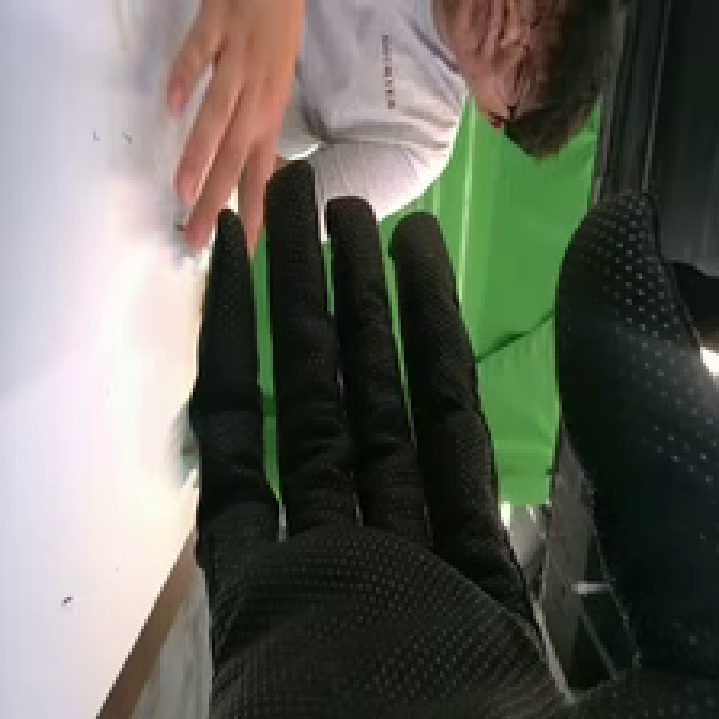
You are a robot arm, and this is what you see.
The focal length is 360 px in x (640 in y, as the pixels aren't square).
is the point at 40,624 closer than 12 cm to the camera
no

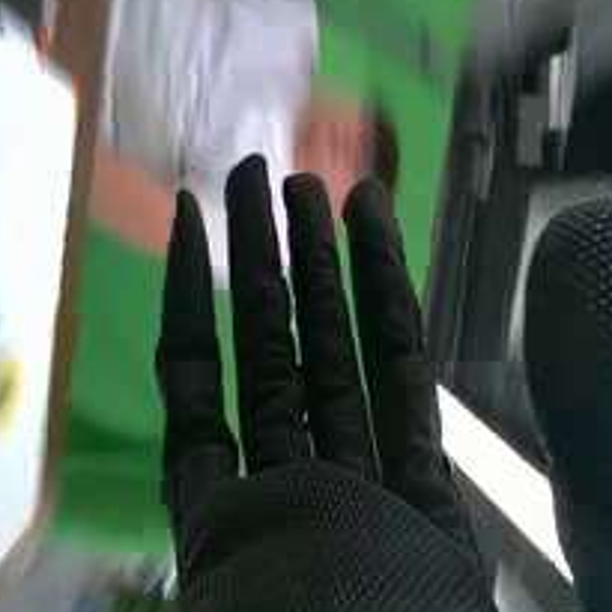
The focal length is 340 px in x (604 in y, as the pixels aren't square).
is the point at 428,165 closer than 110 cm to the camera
no

